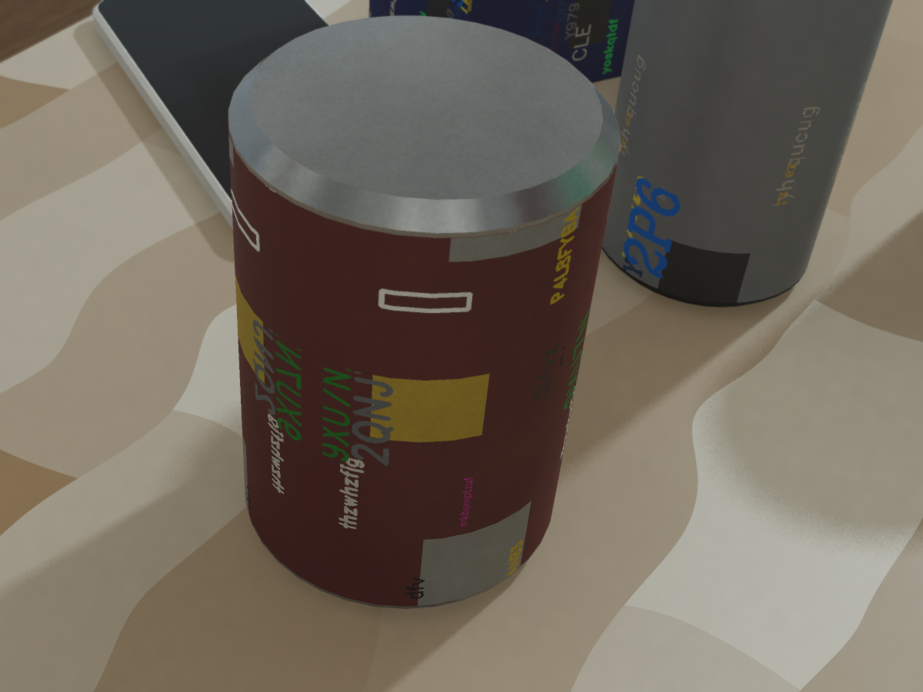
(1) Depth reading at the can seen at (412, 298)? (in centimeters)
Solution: 22.6
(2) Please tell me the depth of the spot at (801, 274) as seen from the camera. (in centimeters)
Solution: 38.4
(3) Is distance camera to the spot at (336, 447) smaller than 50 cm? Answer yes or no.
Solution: yes
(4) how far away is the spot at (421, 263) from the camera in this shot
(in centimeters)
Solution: 22.1
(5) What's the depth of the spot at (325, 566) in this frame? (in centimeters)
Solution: 27.9
